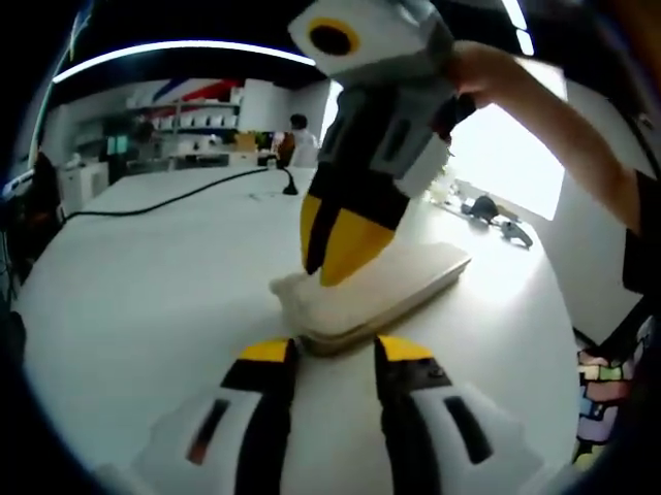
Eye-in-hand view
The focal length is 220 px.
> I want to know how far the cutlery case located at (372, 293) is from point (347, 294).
About 1.9 cm.
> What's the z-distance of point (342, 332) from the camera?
About 11.3 cm.
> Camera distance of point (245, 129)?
About 389.6 cm.
